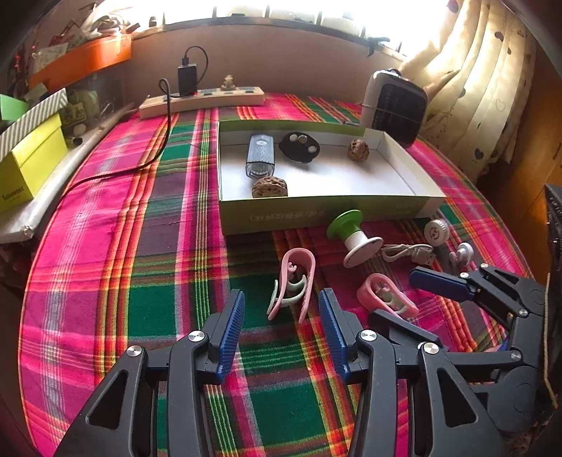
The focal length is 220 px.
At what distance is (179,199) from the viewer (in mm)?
183

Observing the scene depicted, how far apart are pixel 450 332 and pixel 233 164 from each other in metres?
0.268

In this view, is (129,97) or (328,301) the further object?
(129,97)

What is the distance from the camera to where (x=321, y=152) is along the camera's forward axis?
0.857 ft

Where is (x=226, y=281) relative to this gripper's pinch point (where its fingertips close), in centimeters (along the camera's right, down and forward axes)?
(-3.7, -0.7, 1.1)

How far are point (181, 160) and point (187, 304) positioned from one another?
174mm

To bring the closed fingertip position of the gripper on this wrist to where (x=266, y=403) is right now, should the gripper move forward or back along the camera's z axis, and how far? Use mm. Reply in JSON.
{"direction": "back", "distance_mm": 34}

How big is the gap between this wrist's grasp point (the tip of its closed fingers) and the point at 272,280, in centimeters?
1.8

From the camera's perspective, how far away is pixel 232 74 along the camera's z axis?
0.440 metres

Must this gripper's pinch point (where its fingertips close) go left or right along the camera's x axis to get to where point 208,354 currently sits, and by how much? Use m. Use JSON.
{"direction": "left", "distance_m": 0.027}

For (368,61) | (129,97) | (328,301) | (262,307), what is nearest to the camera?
(328,301)

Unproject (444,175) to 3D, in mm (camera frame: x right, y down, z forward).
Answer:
(312, -122, 314)

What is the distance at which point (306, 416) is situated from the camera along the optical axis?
0.304 feet

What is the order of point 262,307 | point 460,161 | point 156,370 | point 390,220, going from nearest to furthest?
point 156,370 → point 262,307 → point 390,220 → point 460,161

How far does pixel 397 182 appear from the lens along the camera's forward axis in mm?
248

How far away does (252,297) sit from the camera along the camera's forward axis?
13.6cm

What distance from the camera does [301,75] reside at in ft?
1.536

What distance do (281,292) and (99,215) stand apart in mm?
190

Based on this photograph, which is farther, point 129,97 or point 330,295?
point 129,97

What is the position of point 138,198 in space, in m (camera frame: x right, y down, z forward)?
(-0.141, -0.041, 0.179)

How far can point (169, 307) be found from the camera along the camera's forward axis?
0.123 m

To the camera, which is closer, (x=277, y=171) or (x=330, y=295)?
(x=330, y=295)

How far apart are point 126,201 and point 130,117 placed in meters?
0.317

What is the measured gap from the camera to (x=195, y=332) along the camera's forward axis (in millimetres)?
78

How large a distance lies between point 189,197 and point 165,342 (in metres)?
0.129

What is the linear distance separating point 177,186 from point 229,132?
0.304 ft

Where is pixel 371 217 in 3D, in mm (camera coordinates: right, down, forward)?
(84, -20, 187)
